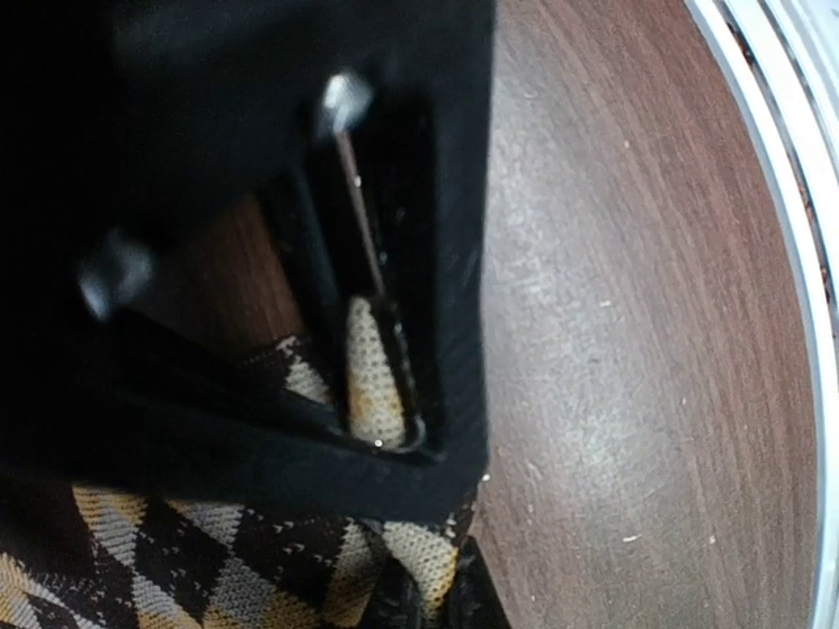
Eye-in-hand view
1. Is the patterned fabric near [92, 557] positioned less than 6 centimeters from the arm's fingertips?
No
